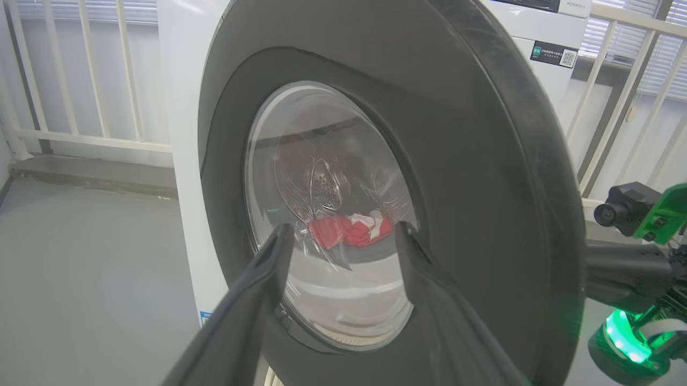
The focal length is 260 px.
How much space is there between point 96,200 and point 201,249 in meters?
1.135

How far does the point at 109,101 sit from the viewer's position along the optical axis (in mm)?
1079

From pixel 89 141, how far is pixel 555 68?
169.0 cm

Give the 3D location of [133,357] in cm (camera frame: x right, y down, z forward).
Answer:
(-47.1, 38.5, 55.4)

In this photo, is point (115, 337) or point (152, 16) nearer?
point (115, 337)

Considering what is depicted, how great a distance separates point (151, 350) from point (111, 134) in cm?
105.6

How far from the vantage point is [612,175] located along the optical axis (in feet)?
4.103

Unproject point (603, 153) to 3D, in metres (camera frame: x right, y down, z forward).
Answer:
(1.261, -0.160, 1.199)

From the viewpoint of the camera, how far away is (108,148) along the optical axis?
1.257 metres

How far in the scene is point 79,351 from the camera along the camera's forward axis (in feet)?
1.786

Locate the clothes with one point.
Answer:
(370, 236)

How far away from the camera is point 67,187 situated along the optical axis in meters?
1.245

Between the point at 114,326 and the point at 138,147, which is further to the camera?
the point at 138,147

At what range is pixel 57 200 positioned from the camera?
1135 millimetres

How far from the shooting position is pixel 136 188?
121.6 cm

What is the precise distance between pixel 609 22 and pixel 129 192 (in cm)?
223.3

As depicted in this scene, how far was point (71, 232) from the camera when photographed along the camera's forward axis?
0.937 metres

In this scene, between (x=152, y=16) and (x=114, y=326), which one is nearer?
(x=114, y=326)
